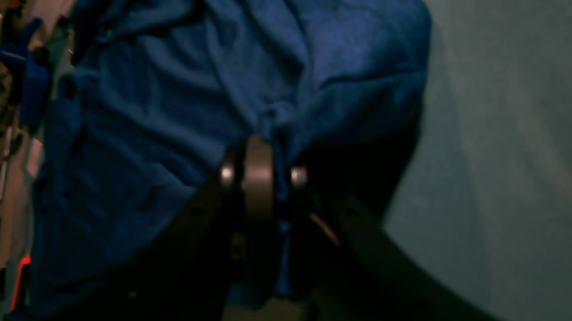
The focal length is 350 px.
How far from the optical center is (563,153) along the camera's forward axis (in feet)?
0.39

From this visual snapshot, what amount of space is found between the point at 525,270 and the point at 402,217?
46mm

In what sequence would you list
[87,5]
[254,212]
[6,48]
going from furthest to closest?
1. [6,48]
2. [87,5]
3. [254,212]

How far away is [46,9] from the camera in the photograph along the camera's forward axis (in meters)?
0.65

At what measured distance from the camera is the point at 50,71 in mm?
615

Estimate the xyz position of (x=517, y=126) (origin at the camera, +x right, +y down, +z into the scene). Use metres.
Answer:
(0.082, -0.012, 0.128)

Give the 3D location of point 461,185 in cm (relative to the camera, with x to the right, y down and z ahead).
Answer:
(6.7, 1.0, 13.7)

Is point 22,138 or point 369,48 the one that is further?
point 22,138

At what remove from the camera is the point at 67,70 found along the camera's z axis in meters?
0.55

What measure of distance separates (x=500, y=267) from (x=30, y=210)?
0.71m

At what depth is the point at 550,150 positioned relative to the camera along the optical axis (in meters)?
0.12

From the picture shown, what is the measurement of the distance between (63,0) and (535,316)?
0.76 m

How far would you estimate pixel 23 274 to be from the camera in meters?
0.55

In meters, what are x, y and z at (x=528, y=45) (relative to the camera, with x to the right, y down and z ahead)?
(0.087, -0.041, 0.130)

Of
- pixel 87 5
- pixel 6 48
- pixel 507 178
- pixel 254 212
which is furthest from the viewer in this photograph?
pixel 6 48

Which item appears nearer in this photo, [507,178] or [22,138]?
[507,178]

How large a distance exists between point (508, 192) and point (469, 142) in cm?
2.3

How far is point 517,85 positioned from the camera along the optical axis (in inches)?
5.11

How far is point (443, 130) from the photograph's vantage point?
0.14 metres

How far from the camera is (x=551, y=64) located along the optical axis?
12.4 cm

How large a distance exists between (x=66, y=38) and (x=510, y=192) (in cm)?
66.4

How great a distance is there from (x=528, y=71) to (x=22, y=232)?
75.9cm
